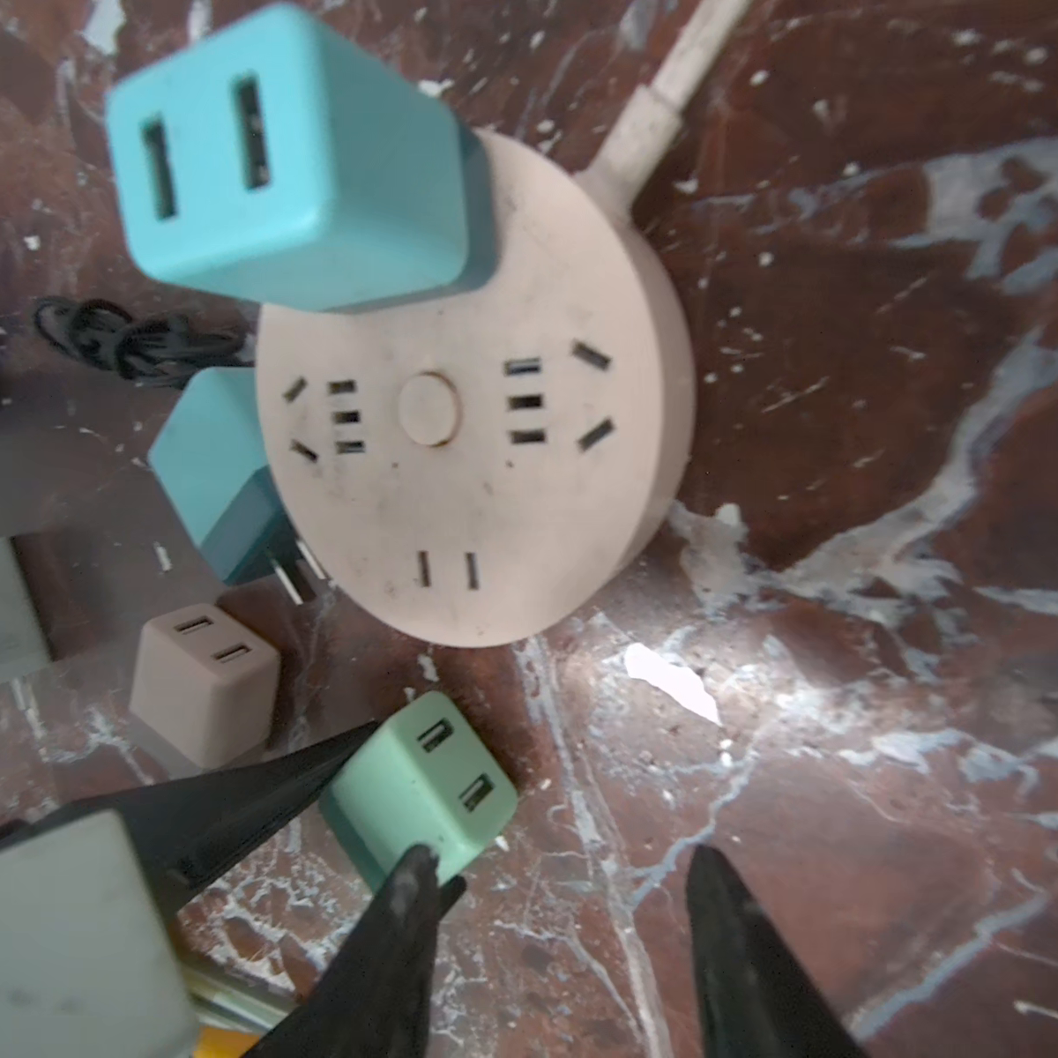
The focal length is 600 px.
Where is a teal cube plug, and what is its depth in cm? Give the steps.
Location: (420, 787)
Edges: (346, 852), (487, 750)
Apparent size = √((487 − 346)² + (852 − 750)²) = 174 px
Actual size ≈ 4.9 cm
Depth = focal length × actual size ÷ apparent size = 600 × 4.9 ÷ 174 = 16.9 cm
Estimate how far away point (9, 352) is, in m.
0.233
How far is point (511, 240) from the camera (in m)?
0.112
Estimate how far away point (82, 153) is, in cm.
19.4
